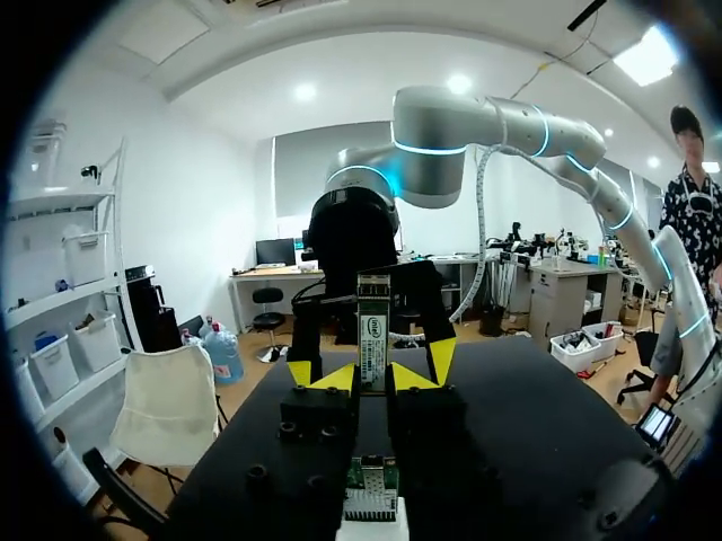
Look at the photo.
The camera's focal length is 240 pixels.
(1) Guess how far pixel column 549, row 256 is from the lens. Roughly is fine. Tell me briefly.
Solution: Its depth is about 170 cm.
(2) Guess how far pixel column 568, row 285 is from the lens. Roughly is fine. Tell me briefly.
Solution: Its depth is about 138 cm.
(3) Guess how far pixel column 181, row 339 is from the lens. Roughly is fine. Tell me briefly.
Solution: Its depth is about 120 cm.
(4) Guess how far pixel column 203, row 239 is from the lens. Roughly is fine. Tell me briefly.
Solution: Its depth is about 199 cm.
